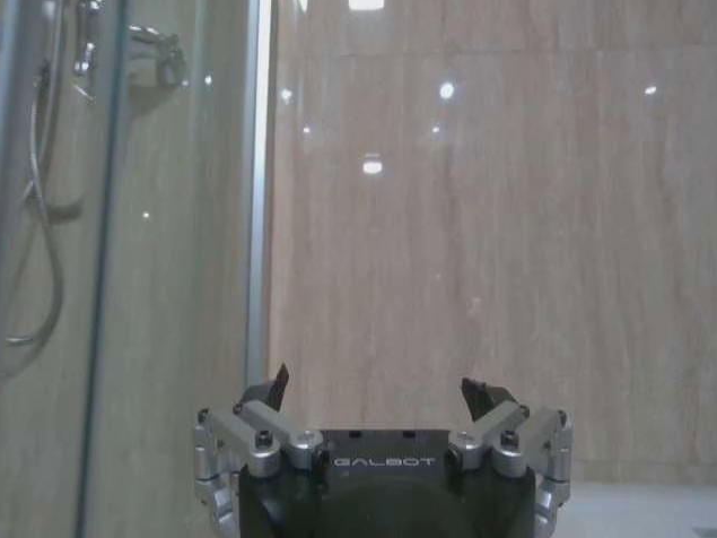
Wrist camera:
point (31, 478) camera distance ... 64.5 centimeters
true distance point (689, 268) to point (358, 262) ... 60.1 centimeters
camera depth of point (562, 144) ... 71.2 centimeters
